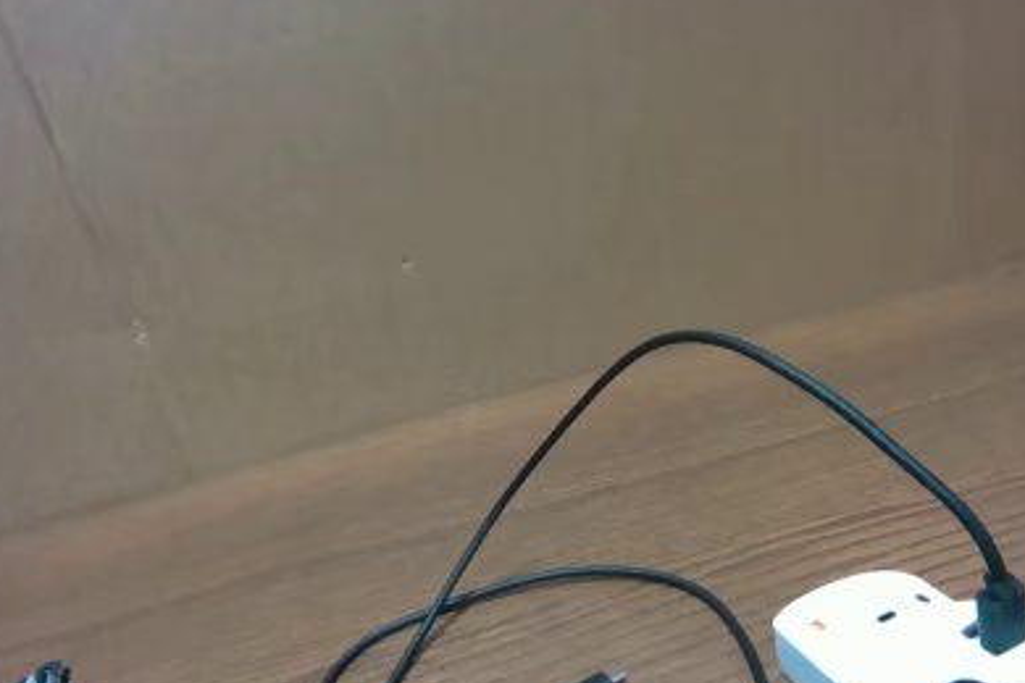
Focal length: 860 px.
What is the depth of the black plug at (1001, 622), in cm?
25.9
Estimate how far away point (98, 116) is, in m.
0.53
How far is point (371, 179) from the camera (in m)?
0.57
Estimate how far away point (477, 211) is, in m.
0.58
